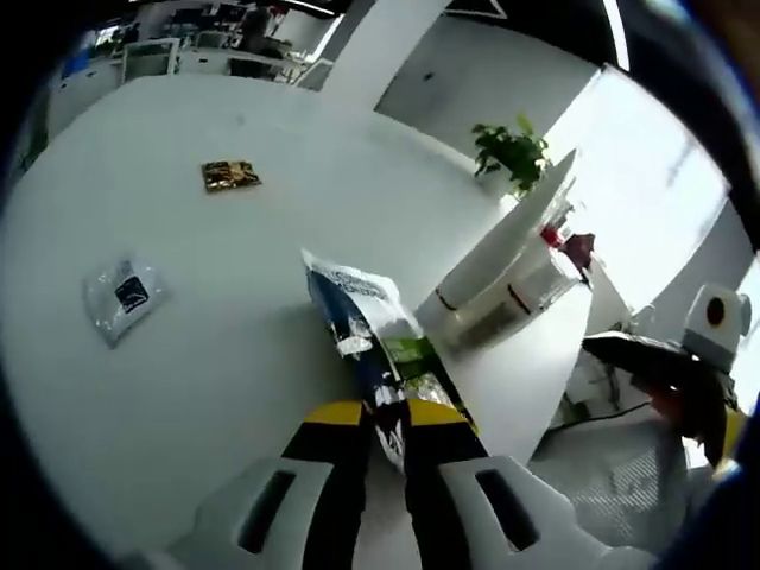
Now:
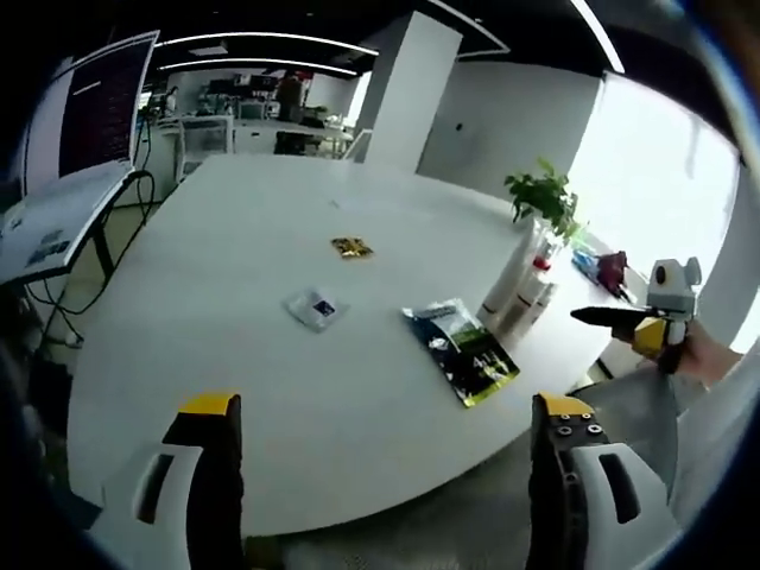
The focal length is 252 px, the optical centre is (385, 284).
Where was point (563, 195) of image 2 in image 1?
[540, 159]
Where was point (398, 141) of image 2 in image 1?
[359, 81]
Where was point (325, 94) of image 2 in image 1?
[297, 31]
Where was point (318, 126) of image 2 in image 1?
[277, 57]
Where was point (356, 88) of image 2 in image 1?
[330, 28]
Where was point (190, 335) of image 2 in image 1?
out of view
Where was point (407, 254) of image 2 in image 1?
[319, 189]
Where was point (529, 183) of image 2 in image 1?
[500, 137]
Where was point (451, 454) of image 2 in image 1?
out of view
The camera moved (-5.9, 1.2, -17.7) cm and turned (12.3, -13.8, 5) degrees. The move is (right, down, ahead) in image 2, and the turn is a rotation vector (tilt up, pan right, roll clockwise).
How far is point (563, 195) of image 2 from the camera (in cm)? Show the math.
In image 1: (540, 159)
Lens distortion: too large to triangulate
Depth: about 83.1 cm
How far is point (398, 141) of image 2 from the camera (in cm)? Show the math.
In image 1: (359, 81)
Lens distortion: too large to triangulate
Depth: about 266.5 cm
